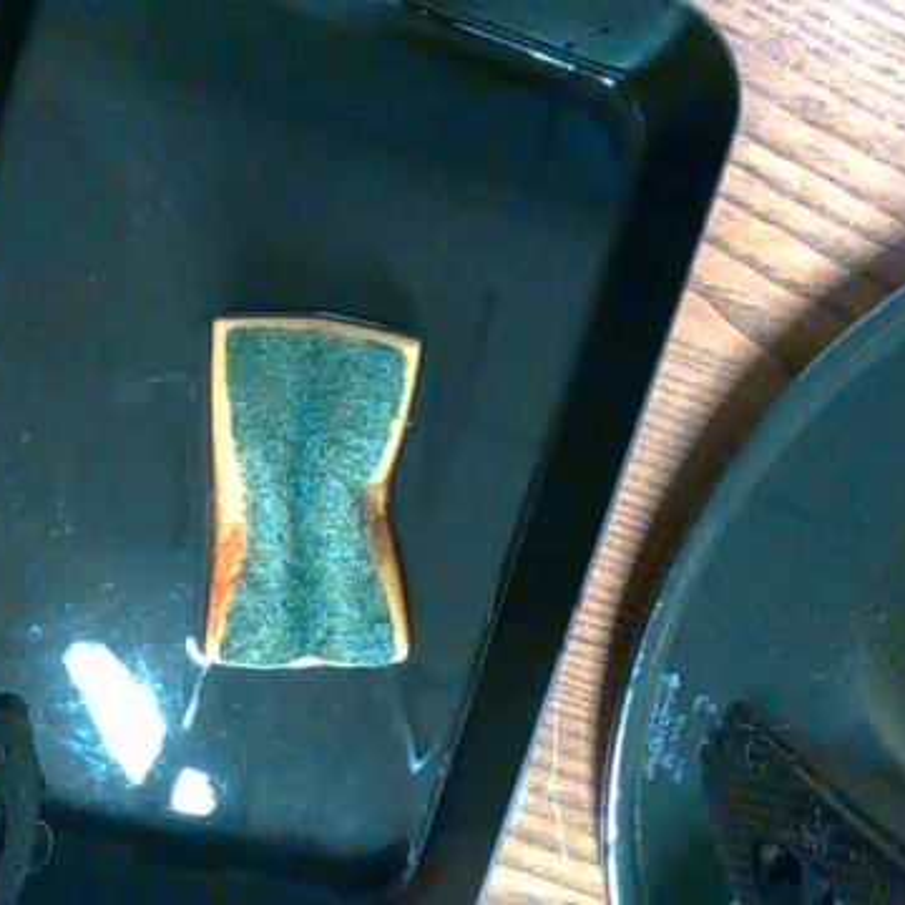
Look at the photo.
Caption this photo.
Scouring sponge on a dark tray

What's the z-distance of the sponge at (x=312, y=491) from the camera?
approximately 22.0cm

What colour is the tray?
The tray is black.

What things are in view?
Sponge, tray, round dish, wood-grain surface, parts of the gripper

